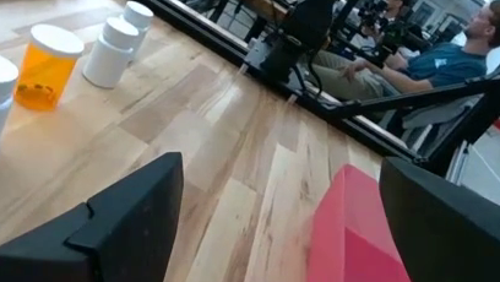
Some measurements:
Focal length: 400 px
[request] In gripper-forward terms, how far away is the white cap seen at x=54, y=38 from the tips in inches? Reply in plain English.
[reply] The axial distance from the jaws to the white cap seen at x=54, y=38 is 9.5 inches.
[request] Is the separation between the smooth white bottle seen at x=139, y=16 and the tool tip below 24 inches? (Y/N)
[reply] Y
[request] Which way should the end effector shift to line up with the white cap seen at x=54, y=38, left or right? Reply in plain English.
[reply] Relative to the gripper, the white cap seen at x=54, y=38 is on the left.
